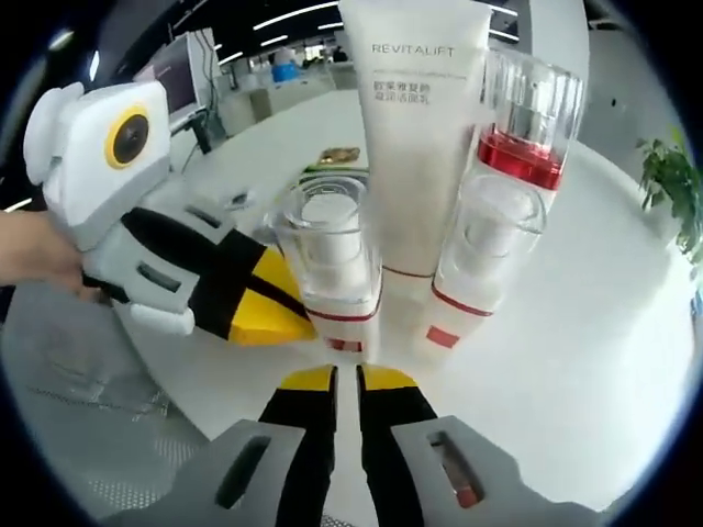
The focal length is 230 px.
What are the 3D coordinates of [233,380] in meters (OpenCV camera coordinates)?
(-0.085, 0.086, 0.142)

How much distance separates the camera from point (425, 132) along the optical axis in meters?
0.08

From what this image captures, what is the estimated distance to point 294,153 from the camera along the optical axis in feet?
1.26

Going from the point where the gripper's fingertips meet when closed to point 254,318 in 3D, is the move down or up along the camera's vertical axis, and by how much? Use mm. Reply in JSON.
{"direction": "up", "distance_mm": 31}

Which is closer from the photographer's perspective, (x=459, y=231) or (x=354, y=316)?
(x=459, y=231)

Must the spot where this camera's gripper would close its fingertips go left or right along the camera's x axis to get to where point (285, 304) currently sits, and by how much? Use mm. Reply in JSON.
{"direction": "left", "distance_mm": 43}

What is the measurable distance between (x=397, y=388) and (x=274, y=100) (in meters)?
3.23

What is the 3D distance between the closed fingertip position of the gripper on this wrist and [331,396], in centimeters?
5.3

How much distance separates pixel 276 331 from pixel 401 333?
0.09 meters

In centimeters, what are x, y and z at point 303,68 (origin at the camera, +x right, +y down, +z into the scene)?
(-83.5, -368.0, 317.0)

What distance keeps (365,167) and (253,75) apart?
3438mm

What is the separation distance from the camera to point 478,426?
0.342 feet

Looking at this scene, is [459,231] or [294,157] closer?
[459,231]

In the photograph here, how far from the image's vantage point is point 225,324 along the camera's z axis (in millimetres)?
90

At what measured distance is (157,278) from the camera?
0.08 meters

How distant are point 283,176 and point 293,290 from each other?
0.869ft

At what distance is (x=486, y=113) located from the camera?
6.6cm

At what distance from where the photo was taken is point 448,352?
0.356 feet

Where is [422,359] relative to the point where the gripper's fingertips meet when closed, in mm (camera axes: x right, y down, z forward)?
(39, 9, 14)

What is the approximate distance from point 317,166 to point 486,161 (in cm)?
29.3

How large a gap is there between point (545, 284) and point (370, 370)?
18.9 centimetres

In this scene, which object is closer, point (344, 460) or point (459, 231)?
point (459, 231)

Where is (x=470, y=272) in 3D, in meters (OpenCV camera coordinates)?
(0.040, 0.003, 0.068)

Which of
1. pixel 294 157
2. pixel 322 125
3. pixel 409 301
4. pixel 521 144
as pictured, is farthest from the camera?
pixel 322 125

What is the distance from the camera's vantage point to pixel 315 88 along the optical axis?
6.473 feet

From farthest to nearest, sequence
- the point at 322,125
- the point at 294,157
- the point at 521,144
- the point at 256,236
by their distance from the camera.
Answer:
the point at 322,125 → the point at 294,157 → the point at 256,236 → the point at 521,144

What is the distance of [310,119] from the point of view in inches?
21.57
